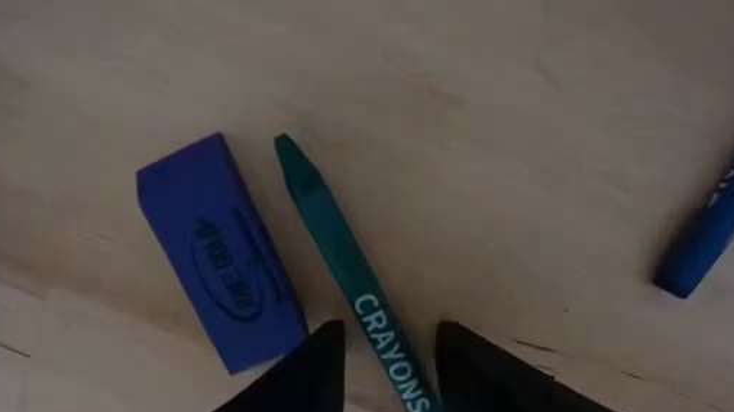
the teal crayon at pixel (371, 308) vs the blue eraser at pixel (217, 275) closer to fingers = The teal crayon
